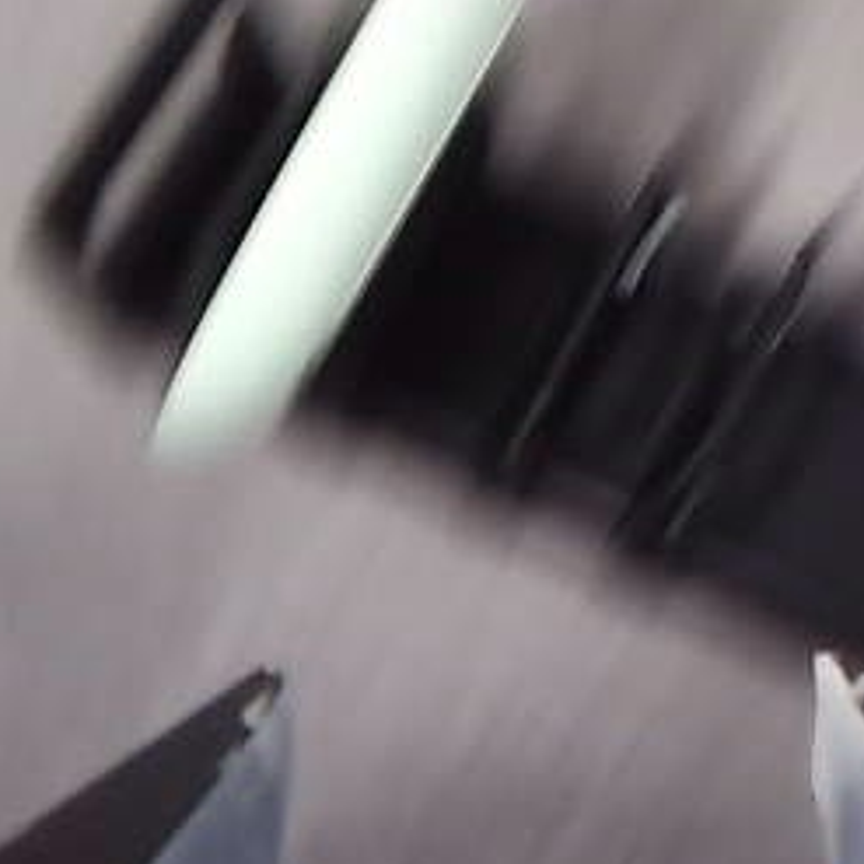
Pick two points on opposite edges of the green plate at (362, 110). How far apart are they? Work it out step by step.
Real span ≈ 3.2 cm
Edge pixels: (323, 90), (441, 157)
Span in the image = √((441 - 323)² + (157 - 90)²) = 136 px
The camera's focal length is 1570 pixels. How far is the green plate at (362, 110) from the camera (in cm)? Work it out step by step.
Depth = focal length · real span / span in the image = 1570 · 3.2 / 136 = 36.9 cm
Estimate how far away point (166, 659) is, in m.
0.505
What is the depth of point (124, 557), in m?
0.518
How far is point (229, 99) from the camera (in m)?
0.524
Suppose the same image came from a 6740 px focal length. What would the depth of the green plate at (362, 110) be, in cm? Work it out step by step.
Depth = focal length · real span / span in the image = 6740 · 3.2 / 136 = 158.6 cm
